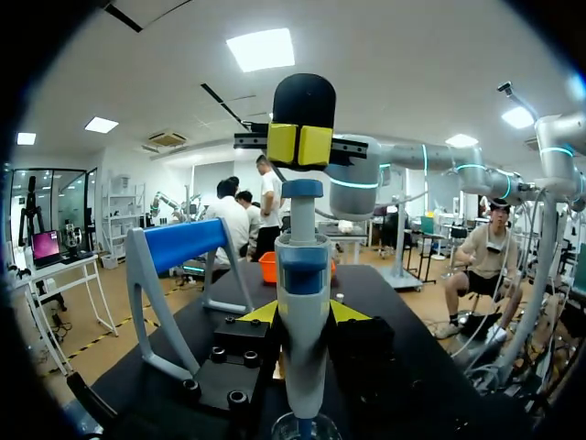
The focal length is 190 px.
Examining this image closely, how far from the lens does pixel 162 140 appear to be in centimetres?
300.2

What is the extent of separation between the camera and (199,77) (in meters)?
1.50

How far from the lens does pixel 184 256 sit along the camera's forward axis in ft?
0.97

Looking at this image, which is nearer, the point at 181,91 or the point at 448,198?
the point at 181,91

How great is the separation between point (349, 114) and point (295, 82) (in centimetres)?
329.8

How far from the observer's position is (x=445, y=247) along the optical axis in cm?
388.0

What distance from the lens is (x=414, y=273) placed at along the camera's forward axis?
9.236 ft

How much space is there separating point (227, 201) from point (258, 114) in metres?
1.96

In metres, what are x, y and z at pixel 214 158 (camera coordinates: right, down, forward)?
(-2.568, -2.087, 5.001)

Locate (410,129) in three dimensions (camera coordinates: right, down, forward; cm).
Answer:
(213.9, -198.0, 305.6)

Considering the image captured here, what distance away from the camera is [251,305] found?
50.0cm

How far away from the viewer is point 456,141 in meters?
2.95

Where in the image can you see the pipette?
[302,266]

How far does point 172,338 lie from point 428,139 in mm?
4858

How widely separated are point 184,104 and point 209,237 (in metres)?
2.91

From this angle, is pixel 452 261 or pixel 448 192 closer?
pixel 452 261

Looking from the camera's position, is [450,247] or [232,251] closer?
[232,251]

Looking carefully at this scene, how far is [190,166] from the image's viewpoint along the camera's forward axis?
5686mm
